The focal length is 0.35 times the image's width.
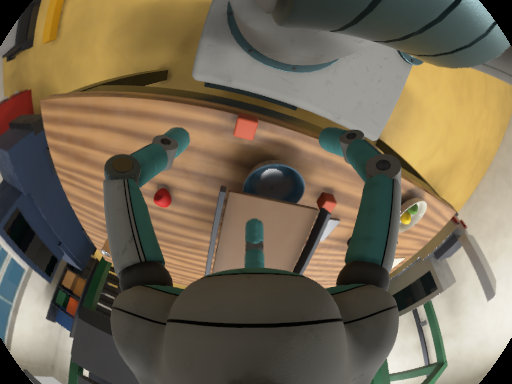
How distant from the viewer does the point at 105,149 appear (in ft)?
1.019

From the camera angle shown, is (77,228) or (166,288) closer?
(166,288)

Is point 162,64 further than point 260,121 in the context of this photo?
Yes

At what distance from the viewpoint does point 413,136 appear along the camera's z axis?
111.1 cm

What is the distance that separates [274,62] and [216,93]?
0.957 metres

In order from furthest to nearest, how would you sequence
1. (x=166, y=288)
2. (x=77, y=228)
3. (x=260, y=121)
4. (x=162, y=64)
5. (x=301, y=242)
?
(x=77, y=228)
(x=162, y=64)
(x=301, y=242)
(x=260, y=121)
(x=166, y=288)

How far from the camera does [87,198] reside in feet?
1.346

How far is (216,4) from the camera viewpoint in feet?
0.429

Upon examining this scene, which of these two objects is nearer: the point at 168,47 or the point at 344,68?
the point at 344,68

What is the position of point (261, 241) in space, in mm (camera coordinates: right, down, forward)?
(6, 56, 197)

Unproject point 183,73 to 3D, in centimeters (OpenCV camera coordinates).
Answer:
(-45.7, -74.7, 87.9)

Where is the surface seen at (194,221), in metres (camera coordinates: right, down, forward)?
(-0.170, 0.082, 0.467)

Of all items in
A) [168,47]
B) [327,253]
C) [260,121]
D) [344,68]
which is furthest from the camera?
[168,47]

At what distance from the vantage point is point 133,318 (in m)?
0.033

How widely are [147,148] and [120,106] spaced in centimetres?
29.6

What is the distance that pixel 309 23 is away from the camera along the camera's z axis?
42mm

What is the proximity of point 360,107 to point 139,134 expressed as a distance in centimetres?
41.2

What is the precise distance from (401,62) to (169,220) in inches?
25.29

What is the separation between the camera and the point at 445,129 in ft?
3.276

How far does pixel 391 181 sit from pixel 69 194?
0.830 meters

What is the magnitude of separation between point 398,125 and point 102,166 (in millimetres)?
1815

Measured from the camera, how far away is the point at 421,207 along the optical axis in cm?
41.9

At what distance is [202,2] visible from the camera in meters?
0.575
